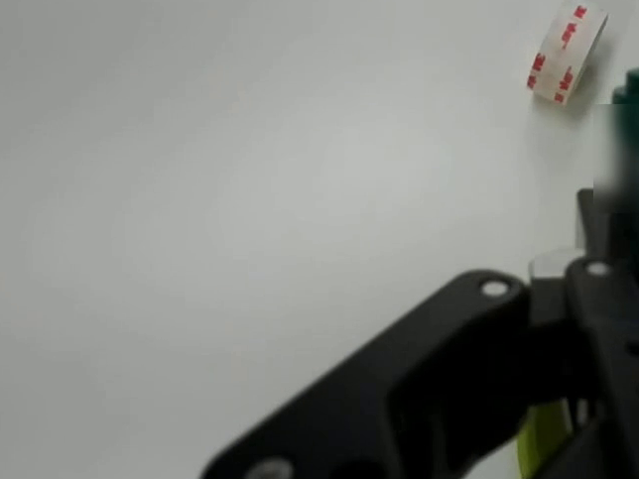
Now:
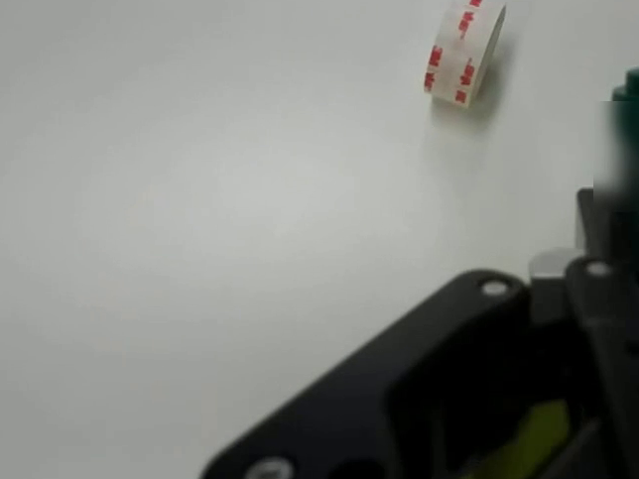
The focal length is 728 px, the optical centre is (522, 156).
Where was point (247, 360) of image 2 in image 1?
[366, 311]
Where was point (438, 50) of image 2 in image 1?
[541, 57]
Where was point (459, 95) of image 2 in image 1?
[558, 97]
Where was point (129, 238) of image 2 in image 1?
[276, 201]
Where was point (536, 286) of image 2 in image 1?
on the gripper
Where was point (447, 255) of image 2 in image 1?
[538, 237]
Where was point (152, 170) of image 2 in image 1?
[295, 143]
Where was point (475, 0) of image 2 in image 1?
[579, 11]
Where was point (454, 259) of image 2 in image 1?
[545, 241]
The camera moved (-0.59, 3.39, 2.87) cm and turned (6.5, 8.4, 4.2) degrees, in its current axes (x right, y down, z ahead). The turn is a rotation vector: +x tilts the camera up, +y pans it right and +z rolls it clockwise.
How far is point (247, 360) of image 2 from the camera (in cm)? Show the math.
Same point in image 1: (366, 311)
Lens distortion: small
Without the rotation = (366, 311) rotated by (-6.5, -8.4, -4.2) degrees = (259, 425)
Disparity in y = 425 - 360 = 65 px
Pixels from centre = 425 - 156 = 269 px
Depth = (focal length × move down - pixels from centre × move ahead) / disparity = (728 × 3.39 - 269 × 2.87) / 65 = (2467.92 - 772.03) / 65 = 1695.89 / 65 = 26.1 cm
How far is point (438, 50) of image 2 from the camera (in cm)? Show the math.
Same point in image 1: (541, 57)
Lens distortion: small
Without the rotation = (541, 57) rotated by (-6.5, -8.4, -4.2) degrees = (430, 143)
Disparity in y = 143 - 50 = 93 px
Pixels from centre = 143 - 156 = -13 px
Depth = (focal length × move down - pixels from centre × move ahead) / disparity = (728 × 3.39 - (-13) × 2.87) / 93 = (2467.92 - (-37.31)) / 93 = 2505.23 / 93 = 26.9 cm
